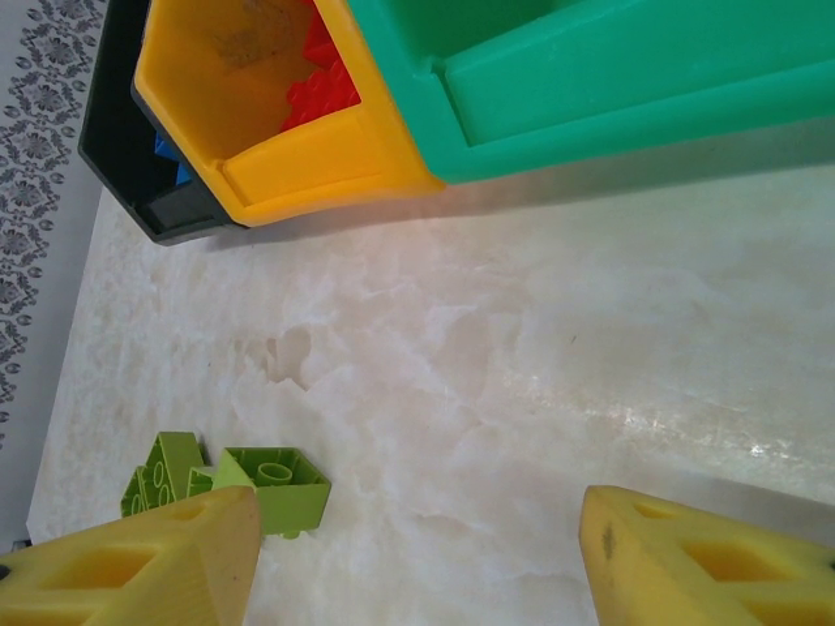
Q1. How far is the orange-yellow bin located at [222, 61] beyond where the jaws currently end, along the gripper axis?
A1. ~6.3 in

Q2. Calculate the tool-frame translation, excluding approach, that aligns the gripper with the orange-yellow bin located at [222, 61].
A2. left 3.1 in, up 3.0 in

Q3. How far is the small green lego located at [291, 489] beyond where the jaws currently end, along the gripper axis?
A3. ~2.8 in

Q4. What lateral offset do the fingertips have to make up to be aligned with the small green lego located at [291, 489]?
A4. left 1.8 in

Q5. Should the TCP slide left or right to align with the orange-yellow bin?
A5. left

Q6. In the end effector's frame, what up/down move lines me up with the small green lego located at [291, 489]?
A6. down 2.5 in

